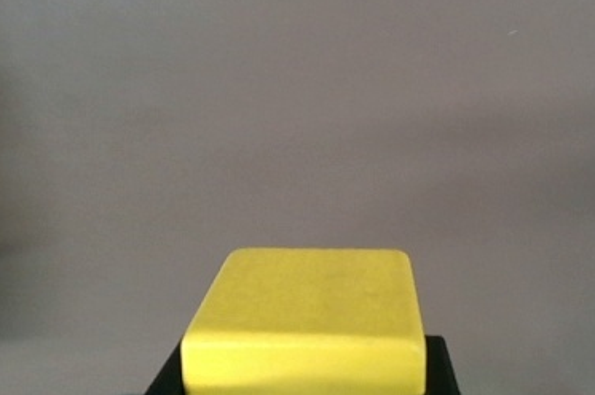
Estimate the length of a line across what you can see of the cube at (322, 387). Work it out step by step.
True size ≈ 5.1 cm
Edge pixels: (184, 387), (425, 387)
Size in the image = 425 - 184 = 241 px
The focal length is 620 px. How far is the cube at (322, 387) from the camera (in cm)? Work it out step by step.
Distance = focal length · true size / size in the image = 620 · 5.1 / 241 = 13.1 cm
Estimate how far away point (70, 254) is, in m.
0.59
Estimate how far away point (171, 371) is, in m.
0.14
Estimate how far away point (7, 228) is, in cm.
57.6
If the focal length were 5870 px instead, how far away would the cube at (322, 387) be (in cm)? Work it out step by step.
Distance = focal length · true size / size in the image = 5870 · 5.1 / 241 = 124.2 cm
